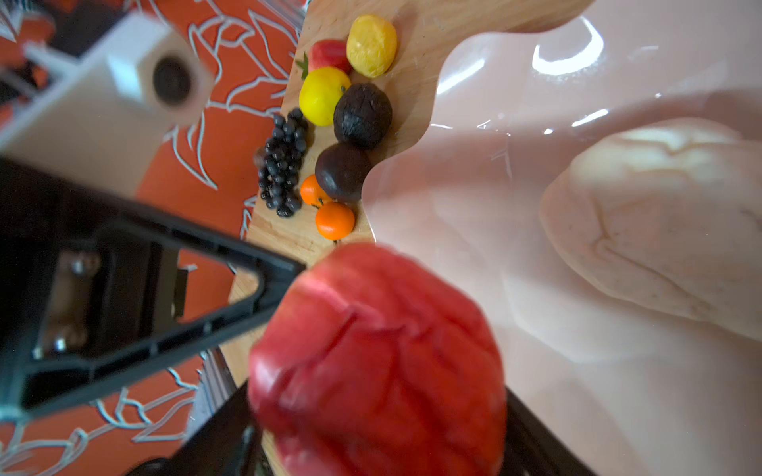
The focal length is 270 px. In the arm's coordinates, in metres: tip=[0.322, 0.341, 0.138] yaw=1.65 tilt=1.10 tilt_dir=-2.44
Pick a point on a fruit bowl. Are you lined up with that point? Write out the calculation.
Fruit bowl: pixel (641, 384)
Spot straight below the gripper: (503, 359)
Error right in the image ≈ 0.059 m
Error up in the image ≈ -0.007 m
Image right, in the arm's axes = (cos(yaw), sin(yaw)) = (cos(1.65), sin(1.65)) = (-0.079, 0.997)
Image up, in the arm's axes = (-sin(yaw), cos(yaw)) = (-0.997, -0.079)
Move = error right × image right + error up × image up = 0.059 × (-0.079, 0.997) + (-0.007) × (-0.997, -0.079) = (0.002, 0.059) m
Target = tip + move = (0.322, 0.341) + (0.002, 0.059) = (0.324, 0.400) m
Distance to move = √(0.002² + 0.059²) = 0.059 m
Lined up (within 0.02 m)? 0.059 ≥ 0.02, so no
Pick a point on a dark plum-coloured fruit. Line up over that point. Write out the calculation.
Dark plum-coloured fruit: pixel (342, 167)
Spot straight below the gripper: (503, 359)
Error right in the image ≈ -0.112 m
Error up in the image ≈ 0.159 m
Image right, in the arm's axes = (cos(yaw), sin(yaw)) = (cos(1.65), sin(1.65)) = (-0.079, 0.997)
Image up, in the arm's axes = (-sin(yaw), cos(yaw)) = (-0.997, -0.079)
Move = error right × image right + error up × image up = -0.112 × (-0.079, 0.997) + 0.159 × (-0.997, -0.079) = (-0.150, -0.124) m
Target = tip + move = (0.322, 0.341) + (-0.150, -0.124) = (0.172, 0.217) m
Distance to move = √((-0.150)² + (-0.124)²) = 0.195 m
Lined up before the move (within 0.02 m)? 0.195 ≥ 0.02, so no
